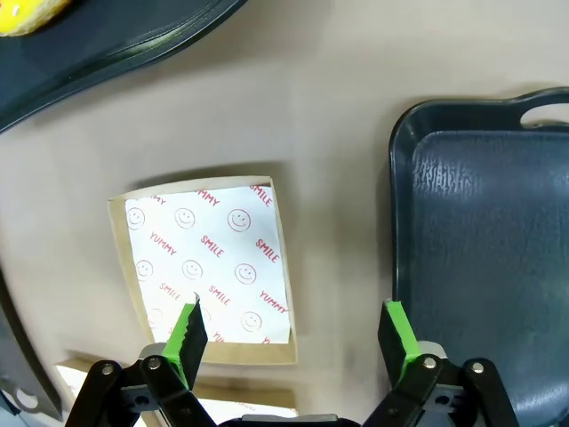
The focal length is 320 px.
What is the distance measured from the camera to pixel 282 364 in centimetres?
26.4

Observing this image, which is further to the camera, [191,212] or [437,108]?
[191,212]

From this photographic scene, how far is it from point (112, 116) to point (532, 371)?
0.46 metres

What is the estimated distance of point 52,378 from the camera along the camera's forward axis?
36.9 cm

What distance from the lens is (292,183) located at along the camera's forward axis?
224mm

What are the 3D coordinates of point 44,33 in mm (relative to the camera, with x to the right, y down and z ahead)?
(-240, -186, 215)

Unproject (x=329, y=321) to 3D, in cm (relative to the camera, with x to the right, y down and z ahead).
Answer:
(3.5, 8.2, 25.0)

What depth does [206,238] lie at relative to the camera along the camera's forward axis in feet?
0.81

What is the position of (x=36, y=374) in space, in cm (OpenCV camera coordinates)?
(-38.2, 23.5, 34.4)

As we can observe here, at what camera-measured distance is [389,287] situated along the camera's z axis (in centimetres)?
23.4

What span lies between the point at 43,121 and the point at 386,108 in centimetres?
31.3

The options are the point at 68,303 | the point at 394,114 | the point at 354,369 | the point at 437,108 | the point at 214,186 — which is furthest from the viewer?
the point at 68,303

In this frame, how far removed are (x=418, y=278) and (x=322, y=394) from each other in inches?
5.80

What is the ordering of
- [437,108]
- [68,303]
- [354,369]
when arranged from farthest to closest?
[68,303]
[354,369]
[437,108]

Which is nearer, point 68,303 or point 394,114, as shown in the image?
point 394,114

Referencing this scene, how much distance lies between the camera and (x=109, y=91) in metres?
0.23

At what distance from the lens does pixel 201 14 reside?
0.20 metres

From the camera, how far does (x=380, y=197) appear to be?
21.6 cm

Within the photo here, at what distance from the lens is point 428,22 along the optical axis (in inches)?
6.94

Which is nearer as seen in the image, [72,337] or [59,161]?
[59,161]

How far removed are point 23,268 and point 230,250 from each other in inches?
11.66

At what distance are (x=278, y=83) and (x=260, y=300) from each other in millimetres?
166

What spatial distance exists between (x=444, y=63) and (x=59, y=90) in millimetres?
316
